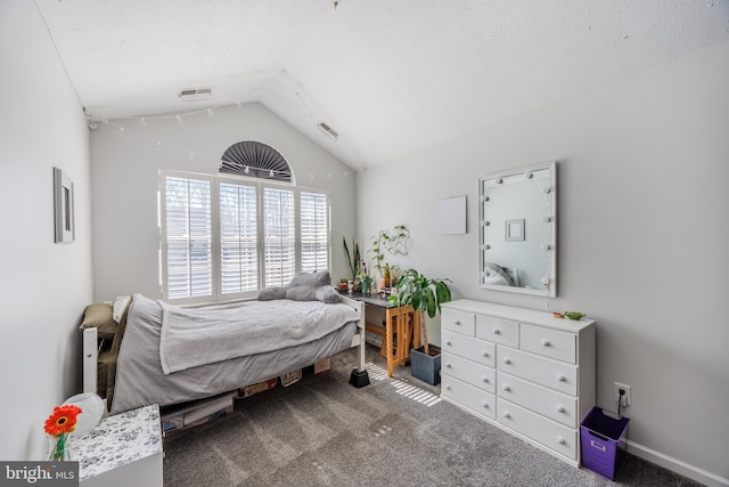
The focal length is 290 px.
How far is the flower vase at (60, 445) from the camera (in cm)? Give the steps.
Edges: (61, 434), (61, 461)
Real span ≈ 10.9 cm
Span in pixels = 461 − 434 = 27 px
Depth = focal length × real span ÷ span in pixels = 290 × 10.9 ÷ 27 = 117.1 cm
